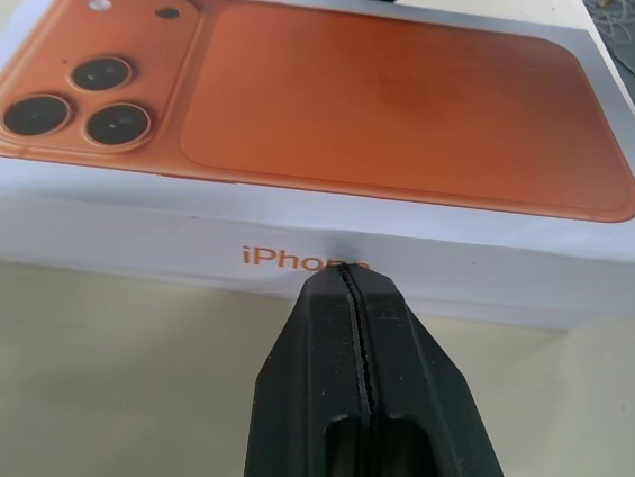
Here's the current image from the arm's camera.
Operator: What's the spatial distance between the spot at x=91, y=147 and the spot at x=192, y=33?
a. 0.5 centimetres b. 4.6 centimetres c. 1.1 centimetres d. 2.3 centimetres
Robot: b
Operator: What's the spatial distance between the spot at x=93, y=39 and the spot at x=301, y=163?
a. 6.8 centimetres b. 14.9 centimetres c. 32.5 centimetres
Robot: a
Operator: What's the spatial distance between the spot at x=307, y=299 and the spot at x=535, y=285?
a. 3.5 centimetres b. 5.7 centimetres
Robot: b
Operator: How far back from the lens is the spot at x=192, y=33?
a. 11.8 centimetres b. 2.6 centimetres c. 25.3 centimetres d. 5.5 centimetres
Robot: a
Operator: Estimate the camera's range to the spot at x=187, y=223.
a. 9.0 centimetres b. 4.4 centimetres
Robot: a
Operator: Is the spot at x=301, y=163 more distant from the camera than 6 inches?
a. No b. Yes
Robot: a
